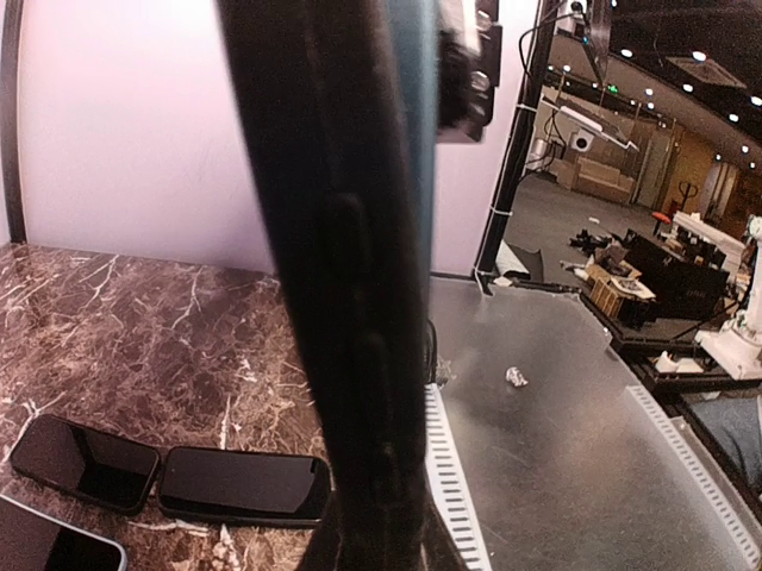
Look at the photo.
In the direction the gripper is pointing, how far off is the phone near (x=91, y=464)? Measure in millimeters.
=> 131 millimeters
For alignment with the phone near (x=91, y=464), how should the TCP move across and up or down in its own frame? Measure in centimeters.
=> left: 25.6 centimeters and down: 17.4 centimeters
